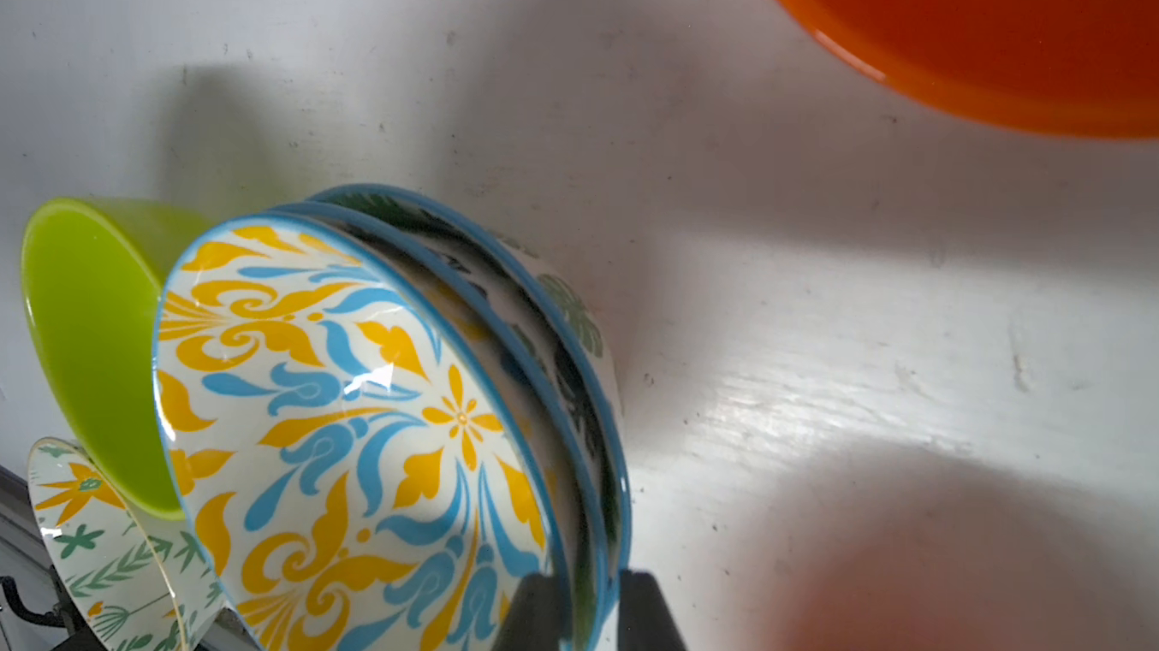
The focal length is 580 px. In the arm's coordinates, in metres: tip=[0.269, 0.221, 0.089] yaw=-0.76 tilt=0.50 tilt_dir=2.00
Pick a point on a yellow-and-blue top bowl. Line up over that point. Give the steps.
Yellow-and-blue top bowl: pixel (347, 426)
Spot straight below the gripper: (585, 605)
Offset right in the image ~ -0.091 m
Offset up in the image ~ -0.008 m (measured parallel to the ground, though from here the point appears above the landing spot)
Image right, in the arm's axes = (cos(yaw), sin(yaw)) = (cos(-0.76), sin(-0.76)) = (0.725, -0.689)
Image up, in the arm's axes = (-sin(yaw), cos(yaw)) = (0.689, 0.725)
Move = offset right * image right + offset up * image up = -0.091 * (0.725, -0.689) + (-0.008) * (0.689, 0.725) = (-0.071, 0.057) m
Goal = tip + move = (0.269, 0.221) + (-0.071, 0.057) = (0.198, 0.278) m
Length of the move = sqrt((-0.071)**2 + 0.057**2) = 0.091 m
Lined up to begin with (within 0.02 m)? 0.091 >= 0.02, so no
